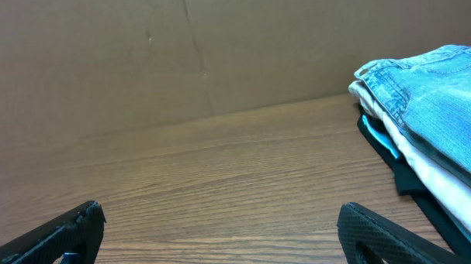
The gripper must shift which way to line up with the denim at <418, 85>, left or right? right
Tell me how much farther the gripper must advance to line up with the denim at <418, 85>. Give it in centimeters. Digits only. 27.5
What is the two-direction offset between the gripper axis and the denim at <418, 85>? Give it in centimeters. right 28.0, down 2.6
